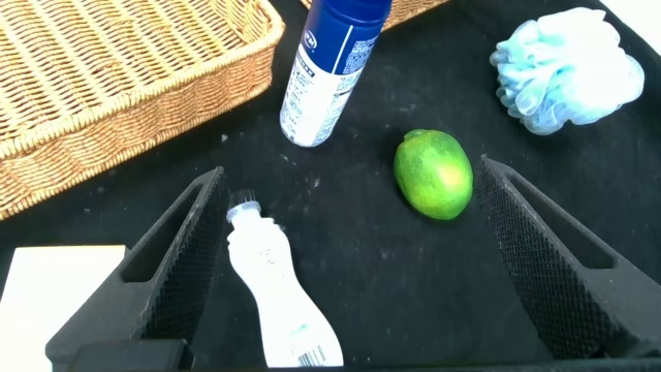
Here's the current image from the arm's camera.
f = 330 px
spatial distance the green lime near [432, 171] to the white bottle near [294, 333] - 16.2 centimetres
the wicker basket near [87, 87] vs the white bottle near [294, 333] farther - The wicker basket
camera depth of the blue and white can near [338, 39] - 20.3 centimetres
